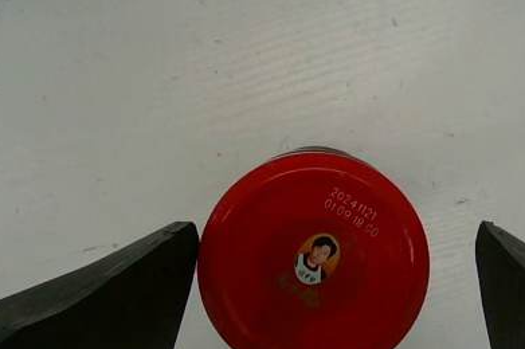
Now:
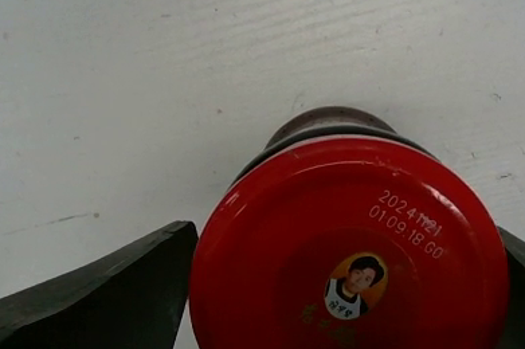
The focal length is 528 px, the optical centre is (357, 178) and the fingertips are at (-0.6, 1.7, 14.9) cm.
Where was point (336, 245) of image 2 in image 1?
[301, 228]
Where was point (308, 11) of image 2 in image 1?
[290, 71]
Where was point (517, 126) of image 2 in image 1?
[469, 159]
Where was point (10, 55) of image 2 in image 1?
[47, 114]
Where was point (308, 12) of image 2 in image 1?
[290, 72]
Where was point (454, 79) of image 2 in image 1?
[414, 122]
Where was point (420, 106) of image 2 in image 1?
[387, 145]
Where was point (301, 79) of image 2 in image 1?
[286, 126]
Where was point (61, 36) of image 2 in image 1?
[89, 97]
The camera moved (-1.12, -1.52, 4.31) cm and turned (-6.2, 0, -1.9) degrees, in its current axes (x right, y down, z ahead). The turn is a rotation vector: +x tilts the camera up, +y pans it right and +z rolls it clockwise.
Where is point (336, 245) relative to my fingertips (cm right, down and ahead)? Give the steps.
Match in image 1: (301, 228)
Lens distortion: small
Without the rotation = (301, 228) rotated by (6.2, 0, 1.9) degrees = (301, 169)
Shift in y = 169 - 245 = -76 px
Pixels from centre = 169 - 178 = -9 px
Depth = (focal length * move down - pixels from centre * move ahead) / shift = (528 * (-1.52) - (-9) * 4.31) / (-76) = (-802.56 - (-38.79)) / (-76) = -763.77 / (-76) = 10.0 cm
Right of the camera = (x - centre x) * depth / focal length = (336 - 357) * 10.0 / 528 = -0.4 cm
Down from the camera = (y - centre y) * depth / focal length = (245 - 178) * 10.0 / 528 = 1.3 cm
From the fingertips = (right, down, depth) - fingertips = (-0.4, 1.3, 10.0) - (-0.6, 1.7, 14.9) = (0.2, -0.4, -4.9) cm
Is that point where the fingertips would close? no
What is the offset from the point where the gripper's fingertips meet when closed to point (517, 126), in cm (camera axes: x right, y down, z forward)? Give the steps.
Match in image 1: (469, 159)
Lens distortion: small
Without the rotation = (469, 159) rotated by (6.2, 0, 1.9) degrees = (472, 105)
Shift in x = 472 - 517 = -45 px
Pixels from centre = 472 - 357 = 115 px
Depth = (focal length * move right - pixels from centre * move ahead) / shift = (528 * (-1.12) - 115 * 4.31) / (-45) = (-591.36 - 495.65) / (-45) = -1087.01 / (-45) = 24.2 cm
Right of the camera = (x - centre x) * depth / focal length = (517 - 357) * 24.2 / 528 = 7.3 cm
Down from the camera = (y - centre y) * depth / focal length = (126 - 178) * 24.2 / 528 = -2.4 cm
From the fingertips = (right, down, depth) - fingertips = (7.3, -2.4, 24.2) - (-0.6, 1.7, 14.9) = (7.9, -4.1, 9.3) cm
Is that point where the fingertips would close? no
